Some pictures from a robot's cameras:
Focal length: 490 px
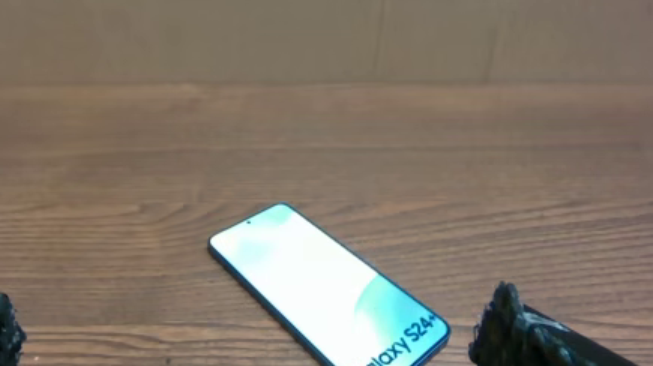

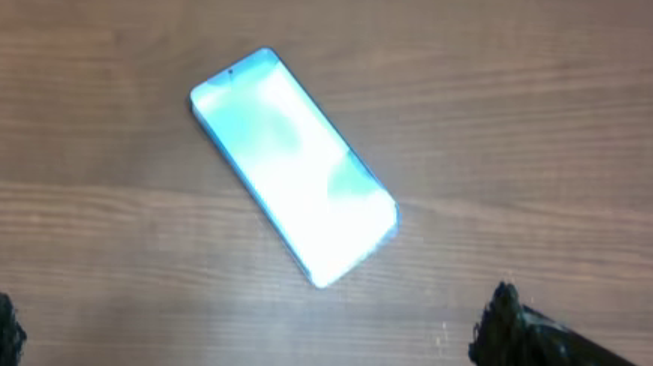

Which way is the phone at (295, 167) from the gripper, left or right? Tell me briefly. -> Going by the photo, right.
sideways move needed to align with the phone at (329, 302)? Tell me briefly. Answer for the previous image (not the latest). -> Estimate: 4.5 centimetres to the right.
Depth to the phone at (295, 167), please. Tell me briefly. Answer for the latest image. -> Approximately 33.2 centimetres.
